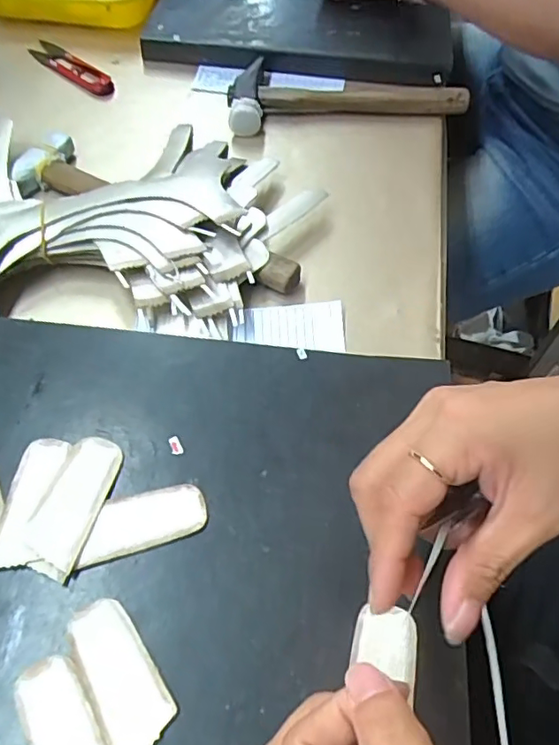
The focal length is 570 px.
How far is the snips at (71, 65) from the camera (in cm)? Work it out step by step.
Opposite edges: (28, 49), (110, 96)
True span ~ 9.2 cm
Span in pixels = sqrt((110 - 28)**2 + (96 - 49)**2) = 95 px
Depth = focal length * true span / span in pixels = 570 * 9.2 / 95 = 55.2 cm
